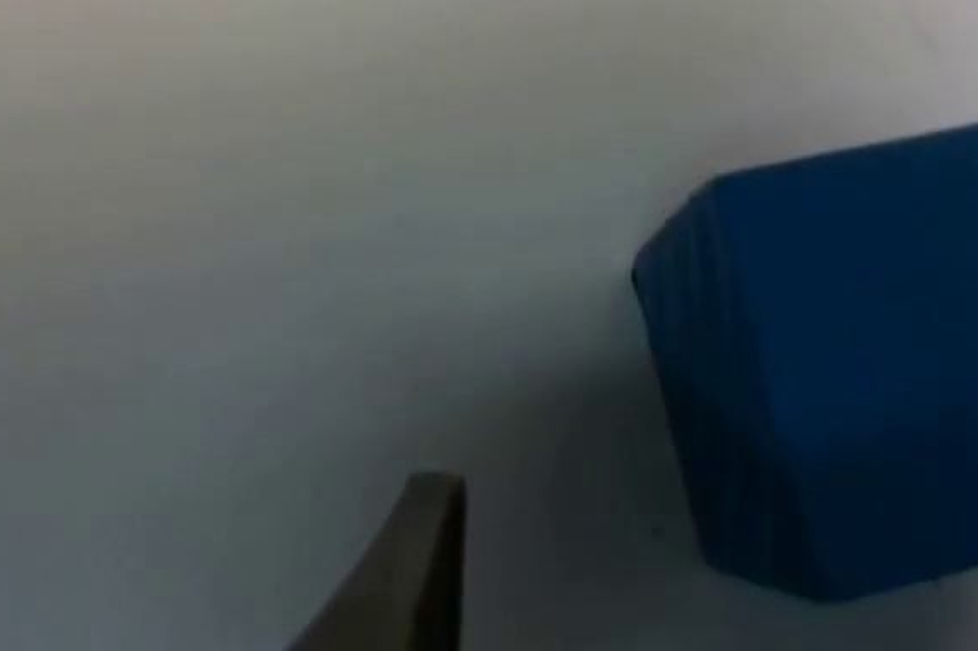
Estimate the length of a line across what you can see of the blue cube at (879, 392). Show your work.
Real size ≈ 4.8 cm
Endpoints: (831, 154), (917, 581)
Apparent size = √((917 − 831)² + (581 − 154)²) = 436 px
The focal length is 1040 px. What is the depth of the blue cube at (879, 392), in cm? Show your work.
Depth = focal length × real size / apparent size = 1040 × 4.8 / 436 = 11.4 cm
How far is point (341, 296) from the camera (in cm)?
16.7
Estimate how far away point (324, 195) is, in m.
0.170
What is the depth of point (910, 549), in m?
0.113
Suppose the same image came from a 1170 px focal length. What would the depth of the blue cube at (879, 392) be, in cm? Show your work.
Depth = focal length × real size / apparent size = 1170 × 4.8 / 436 = 12.9 cm
